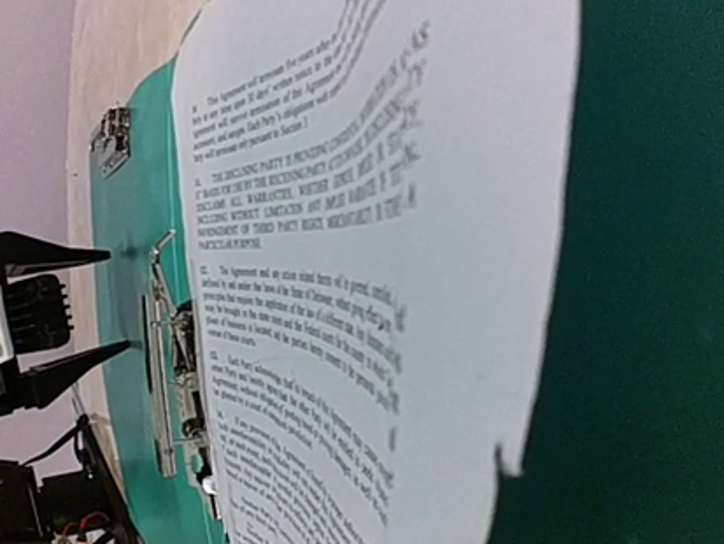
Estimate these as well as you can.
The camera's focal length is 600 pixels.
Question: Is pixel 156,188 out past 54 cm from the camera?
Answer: No.

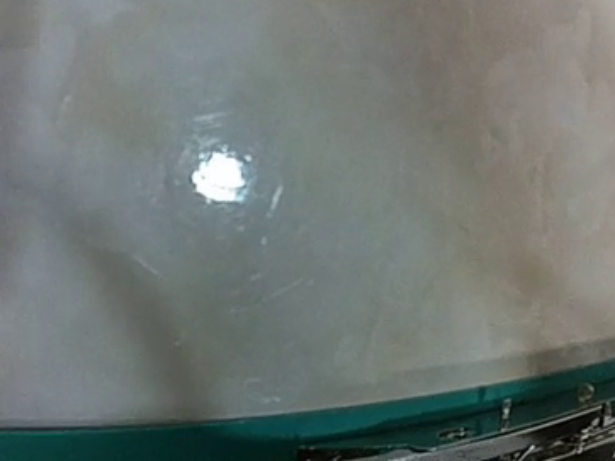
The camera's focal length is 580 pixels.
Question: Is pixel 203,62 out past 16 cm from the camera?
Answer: No.

